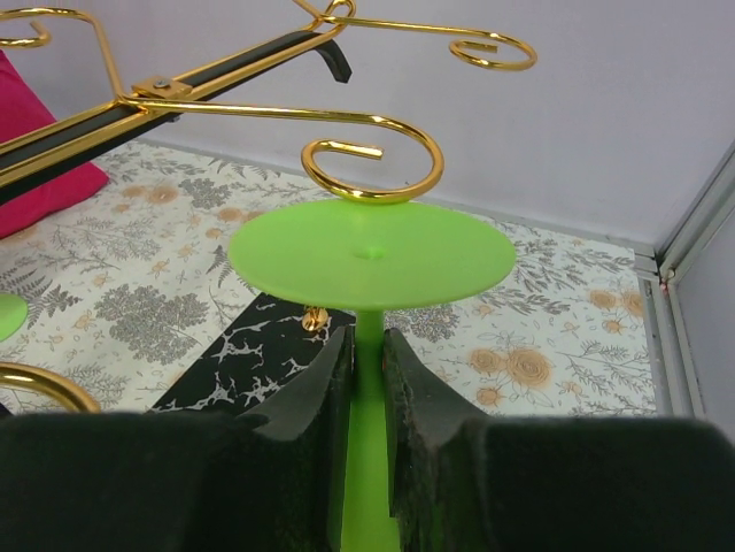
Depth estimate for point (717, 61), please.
44.2cm.
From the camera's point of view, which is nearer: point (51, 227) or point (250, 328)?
Point (250, 328).
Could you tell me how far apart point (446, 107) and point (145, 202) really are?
41.0cm.
